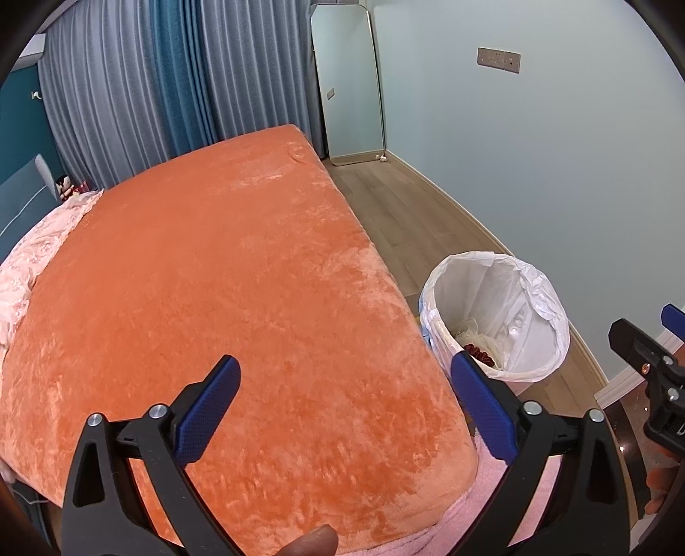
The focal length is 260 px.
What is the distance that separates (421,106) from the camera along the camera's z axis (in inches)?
52.81

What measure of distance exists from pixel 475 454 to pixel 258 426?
268 millimetres

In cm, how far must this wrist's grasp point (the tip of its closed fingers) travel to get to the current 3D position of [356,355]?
21.9

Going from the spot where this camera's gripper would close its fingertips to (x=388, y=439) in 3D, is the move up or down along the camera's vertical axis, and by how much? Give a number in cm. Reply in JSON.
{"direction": "down", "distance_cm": 14.8}

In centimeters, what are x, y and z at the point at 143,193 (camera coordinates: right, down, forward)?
(-92.1, -39.1, 91.1)

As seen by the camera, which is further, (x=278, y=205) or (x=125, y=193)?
(x=125, y=193)

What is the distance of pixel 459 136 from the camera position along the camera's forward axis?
1.141 meters

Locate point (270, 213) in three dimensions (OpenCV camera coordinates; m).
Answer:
(-0.177, -0.157, 0.613)

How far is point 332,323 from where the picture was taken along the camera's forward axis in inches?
14.93

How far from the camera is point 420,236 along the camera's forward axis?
1283 millimetres

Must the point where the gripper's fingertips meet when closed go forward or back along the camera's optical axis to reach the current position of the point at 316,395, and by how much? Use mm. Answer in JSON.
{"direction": "forward", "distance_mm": 170}

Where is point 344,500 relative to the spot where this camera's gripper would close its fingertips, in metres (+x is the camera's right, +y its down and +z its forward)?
(0.001, 0.204, 0.077)

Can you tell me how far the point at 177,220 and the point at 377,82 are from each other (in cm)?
189.7

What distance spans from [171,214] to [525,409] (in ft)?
2.988

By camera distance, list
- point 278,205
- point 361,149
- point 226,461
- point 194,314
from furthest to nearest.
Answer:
point 361,149, point 278,205, point 194,314, point 226,461

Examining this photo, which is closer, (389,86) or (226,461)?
(226,461)

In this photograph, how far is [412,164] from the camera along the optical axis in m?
1.718

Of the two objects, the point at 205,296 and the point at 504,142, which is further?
the point at 504,142

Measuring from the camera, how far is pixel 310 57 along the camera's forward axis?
4.688ft

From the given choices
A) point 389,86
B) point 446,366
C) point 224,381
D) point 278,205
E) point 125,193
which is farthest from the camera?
point 389,86

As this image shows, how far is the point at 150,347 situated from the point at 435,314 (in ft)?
1.536

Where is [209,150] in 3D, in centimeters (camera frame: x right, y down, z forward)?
(-73.5, -70.1, 118.6)

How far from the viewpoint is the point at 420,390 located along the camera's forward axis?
29.7cm

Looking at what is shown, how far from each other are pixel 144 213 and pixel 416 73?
1.648 m

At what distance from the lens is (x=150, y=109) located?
1247 millimetres

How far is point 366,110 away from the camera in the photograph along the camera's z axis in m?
1.827

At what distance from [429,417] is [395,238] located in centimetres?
108.9
